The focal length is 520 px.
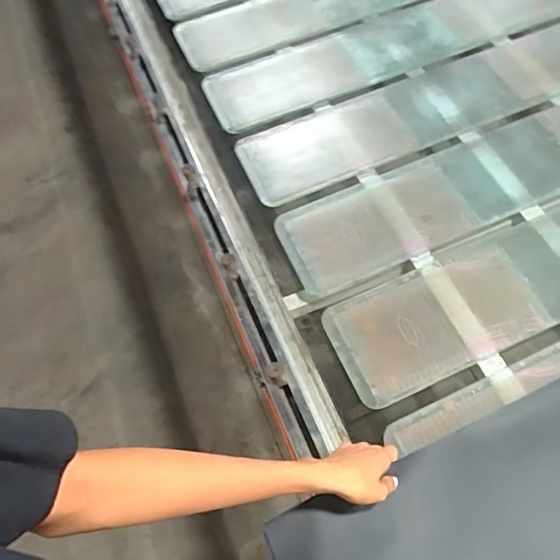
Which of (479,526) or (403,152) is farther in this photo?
(403,152)

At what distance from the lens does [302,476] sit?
0.525 m

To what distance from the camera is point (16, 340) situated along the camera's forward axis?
1952 millimetres

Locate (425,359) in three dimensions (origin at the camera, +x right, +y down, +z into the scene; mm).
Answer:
(223, 121, 745)

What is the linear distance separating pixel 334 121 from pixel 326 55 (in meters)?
0.215

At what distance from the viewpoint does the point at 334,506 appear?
607 mm

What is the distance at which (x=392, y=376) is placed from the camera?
74.4cm

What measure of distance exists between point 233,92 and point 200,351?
2.673ft

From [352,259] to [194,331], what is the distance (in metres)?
0.953

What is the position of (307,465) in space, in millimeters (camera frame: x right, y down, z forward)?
(31, 201, 536)

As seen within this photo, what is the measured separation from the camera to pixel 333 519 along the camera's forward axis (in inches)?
23.47

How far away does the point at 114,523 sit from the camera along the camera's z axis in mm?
456

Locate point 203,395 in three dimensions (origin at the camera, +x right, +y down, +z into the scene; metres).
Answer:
(-0.218, 0.364, 1.623)

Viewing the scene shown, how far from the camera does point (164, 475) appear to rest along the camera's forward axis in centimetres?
47.4

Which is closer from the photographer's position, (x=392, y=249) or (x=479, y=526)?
(x=479, y=526)

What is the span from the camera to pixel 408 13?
1.289 m

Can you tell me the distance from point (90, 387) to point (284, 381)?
1.257 m

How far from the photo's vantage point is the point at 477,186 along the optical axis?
923 mm

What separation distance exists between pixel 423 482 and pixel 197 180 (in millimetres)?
653

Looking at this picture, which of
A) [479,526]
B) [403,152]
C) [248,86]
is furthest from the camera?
[248,86]

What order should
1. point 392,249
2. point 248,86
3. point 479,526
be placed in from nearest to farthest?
point 479,526
point 392,249
point 248,86

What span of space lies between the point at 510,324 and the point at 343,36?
2.652ft
